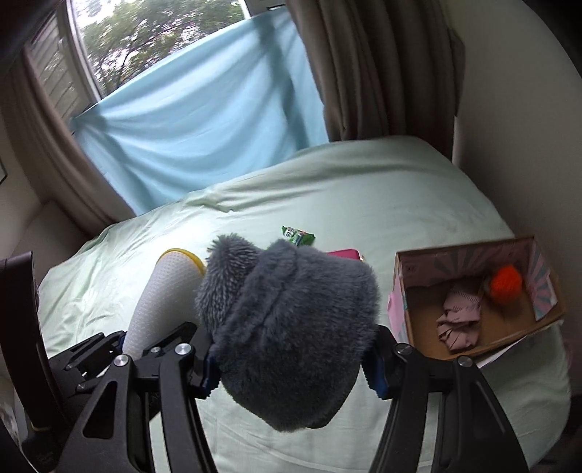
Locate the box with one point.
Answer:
[546, 309]

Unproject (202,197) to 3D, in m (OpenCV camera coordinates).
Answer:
(-0.278, -0.160, 0.659)

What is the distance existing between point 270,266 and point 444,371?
0.275ft

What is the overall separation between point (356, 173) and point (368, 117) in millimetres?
245

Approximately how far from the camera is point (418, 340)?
261 millimetres

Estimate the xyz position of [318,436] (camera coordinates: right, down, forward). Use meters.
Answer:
(0.037, 0.248, 0.216)

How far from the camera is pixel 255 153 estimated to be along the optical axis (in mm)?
856

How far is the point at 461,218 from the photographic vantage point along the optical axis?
367 mm

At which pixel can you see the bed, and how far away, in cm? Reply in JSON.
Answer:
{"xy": [363, 189], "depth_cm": 50.3}

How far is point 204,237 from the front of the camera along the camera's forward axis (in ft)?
1.811

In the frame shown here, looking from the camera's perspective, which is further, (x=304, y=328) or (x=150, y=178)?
(x=150, y=178)

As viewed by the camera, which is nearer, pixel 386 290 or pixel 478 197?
pixel 386 290

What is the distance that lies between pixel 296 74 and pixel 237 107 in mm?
255

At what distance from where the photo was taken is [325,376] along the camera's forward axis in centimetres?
7.5

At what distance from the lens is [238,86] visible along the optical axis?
655mm

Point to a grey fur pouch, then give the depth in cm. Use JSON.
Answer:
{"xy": [291, 327], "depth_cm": 7.7}

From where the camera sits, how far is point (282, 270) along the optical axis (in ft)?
0.286

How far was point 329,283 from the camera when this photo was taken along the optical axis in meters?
0.086

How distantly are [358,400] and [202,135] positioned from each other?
96.5 centimetres

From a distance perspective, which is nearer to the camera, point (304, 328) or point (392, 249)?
point (304, 328)
